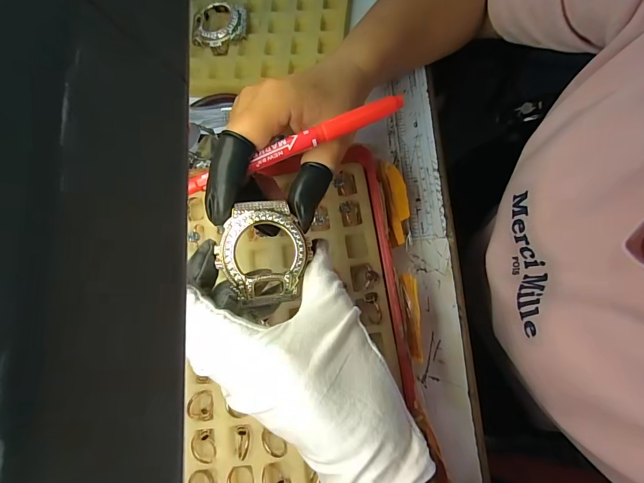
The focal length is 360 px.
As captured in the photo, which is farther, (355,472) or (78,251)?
(78,251)

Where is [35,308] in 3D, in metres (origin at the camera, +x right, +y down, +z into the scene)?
(-0.337, 0.078, 0.418)

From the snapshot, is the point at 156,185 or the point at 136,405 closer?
the point at 136,405

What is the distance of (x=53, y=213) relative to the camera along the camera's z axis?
43.0 centimetres

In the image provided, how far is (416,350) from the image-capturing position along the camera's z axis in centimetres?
23.8

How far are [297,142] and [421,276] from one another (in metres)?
0.149

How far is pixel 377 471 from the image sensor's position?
157 mm

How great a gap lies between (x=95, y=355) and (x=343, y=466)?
0.395 metres

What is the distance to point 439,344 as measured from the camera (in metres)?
0.266

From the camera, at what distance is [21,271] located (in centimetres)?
41.7

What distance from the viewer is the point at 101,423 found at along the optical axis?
15.55 inches

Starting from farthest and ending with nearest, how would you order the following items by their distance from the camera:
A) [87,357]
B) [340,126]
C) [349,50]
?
[87,357] > [349,50] > [340,126]

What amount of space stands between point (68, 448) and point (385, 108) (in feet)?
1.472

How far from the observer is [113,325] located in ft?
1.477

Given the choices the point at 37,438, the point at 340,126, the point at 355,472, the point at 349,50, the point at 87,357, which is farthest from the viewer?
the point at 87,357

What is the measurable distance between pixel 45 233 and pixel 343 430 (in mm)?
448

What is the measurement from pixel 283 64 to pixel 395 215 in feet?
0.591

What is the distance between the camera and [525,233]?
0.253m

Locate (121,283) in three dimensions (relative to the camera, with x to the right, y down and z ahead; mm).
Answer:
(-262, 54, 464)

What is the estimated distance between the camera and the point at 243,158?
0.590 feet

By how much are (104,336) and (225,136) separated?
0.384 metres

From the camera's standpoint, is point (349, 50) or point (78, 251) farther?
point (78, 251)

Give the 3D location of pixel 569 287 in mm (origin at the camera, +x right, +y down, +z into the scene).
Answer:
(162, 30, 233)
